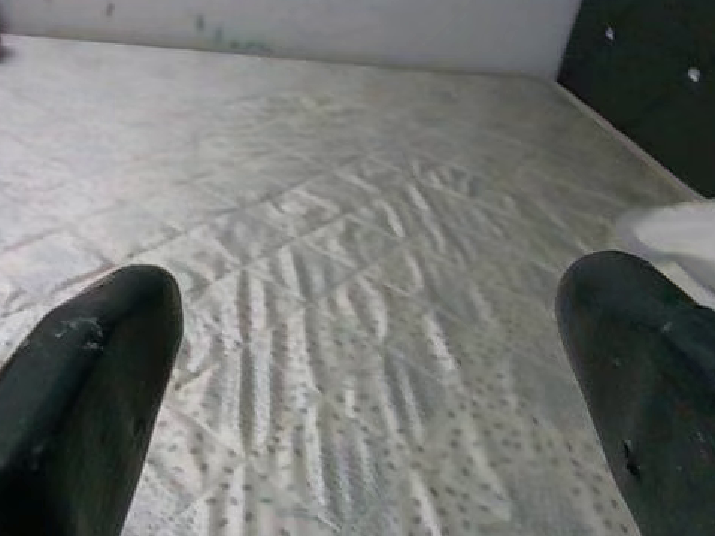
500 millimetres — is the spot at 148,190 closer than that to the camera? Write 1 for yes and 0 for no.

0

Could you check which is nearer to the camera, the spot at 205,61 or the spot at 669,323?

The spot at 669,323

How far away does the spot at 614,197 sit from the point where this was shot?

991 millimetres

Estimate the true distance between the spot at 205,61 and the spot at 669,323.

1267 millimetres

